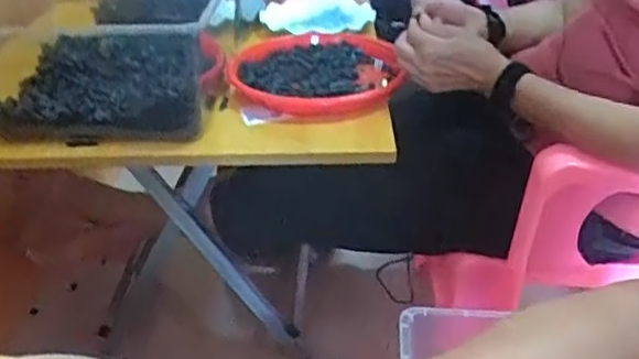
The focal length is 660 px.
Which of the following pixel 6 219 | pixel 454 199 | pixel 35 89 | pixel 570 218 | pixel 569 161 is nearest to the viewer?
pixel 569 161

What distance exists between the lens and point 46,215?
1.153 meters

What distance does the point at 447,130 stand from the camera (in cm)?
85.6

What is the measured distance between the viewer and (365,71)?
918mm

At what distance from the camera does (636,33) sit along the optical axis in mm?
716

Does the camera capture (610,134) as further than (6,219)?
No

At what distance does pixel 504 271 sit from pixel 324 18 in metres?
0.509

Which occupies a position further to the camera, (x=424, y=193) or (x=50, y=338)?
(x=50, y=338)

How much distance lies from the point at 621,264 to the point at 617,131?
0.740 ft

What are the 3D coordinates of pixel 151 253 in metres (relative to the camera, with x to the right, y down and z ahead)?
(-0.307, 0.136, 1.199)

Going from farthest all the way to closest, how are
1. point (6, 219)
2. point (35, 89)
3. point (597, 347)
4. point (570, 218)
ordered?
point (6, 219), point (35, 89), point (570, 218), point (597, 347)

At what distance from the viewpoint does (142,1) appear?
3.732ft

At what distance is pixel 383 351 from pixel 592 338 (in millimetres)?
1040

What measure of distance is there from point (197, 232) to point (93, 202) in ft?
0.928

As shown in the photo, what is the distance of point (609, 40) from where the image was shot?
0.778 metres

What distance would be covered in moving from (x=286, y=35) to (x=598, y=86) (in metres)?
0.480

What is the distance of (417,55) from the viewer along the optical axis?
2.617ft

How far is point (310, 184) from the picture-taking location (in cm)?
110.2

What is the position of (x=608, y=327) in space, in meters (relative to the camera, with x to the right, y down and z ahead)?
(0.139, 0.071, 0.314)

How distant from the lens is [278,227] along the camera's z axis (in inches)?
48.06

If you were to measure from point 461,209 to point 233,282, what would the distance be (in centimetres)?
37.6

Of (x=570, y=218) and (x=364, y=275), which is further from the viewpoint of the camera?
(x=364, y=275)

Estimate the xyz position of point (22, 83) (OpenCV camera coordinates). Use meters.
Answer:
(-0.388, -0.126, 0.856)
